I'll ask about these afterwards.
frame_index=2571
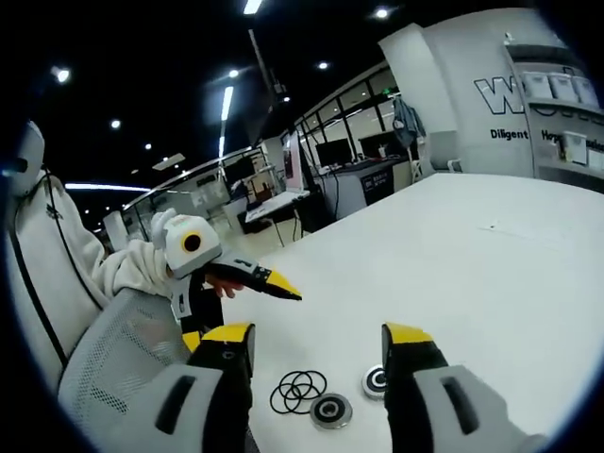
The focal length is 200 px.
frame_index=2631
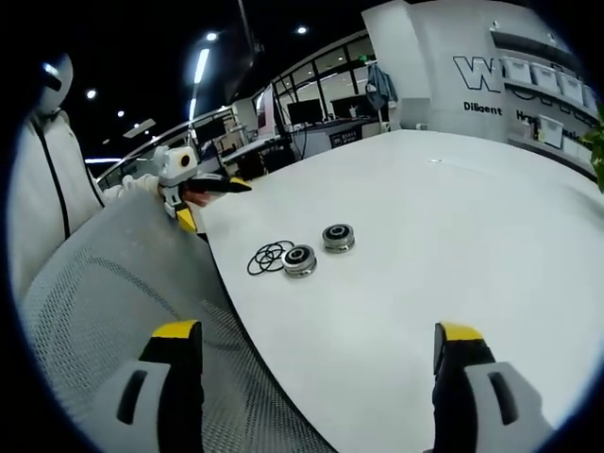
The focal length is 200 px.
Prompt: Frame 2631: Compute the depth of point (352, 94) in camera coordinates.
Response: 3.09 meters

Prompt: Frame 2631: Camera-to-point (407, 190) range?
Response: 0.35 meters

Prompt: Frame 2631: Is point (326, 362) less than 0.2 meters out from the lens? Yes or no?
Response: yes

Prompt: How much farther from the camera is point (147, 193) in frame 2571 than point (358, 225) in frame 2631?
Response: 3.58 meters

